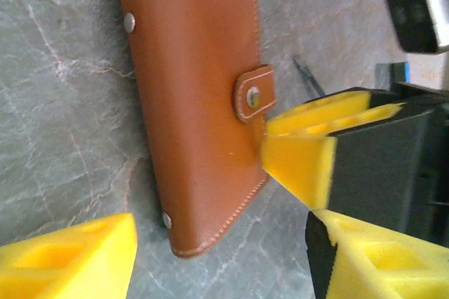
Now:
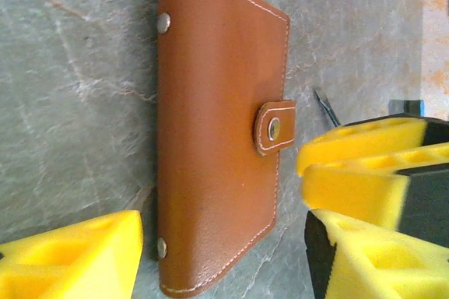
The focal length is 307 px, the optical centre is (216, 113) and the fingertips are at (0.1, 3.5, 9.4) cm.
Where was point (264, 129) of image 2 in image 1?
[244, 99]
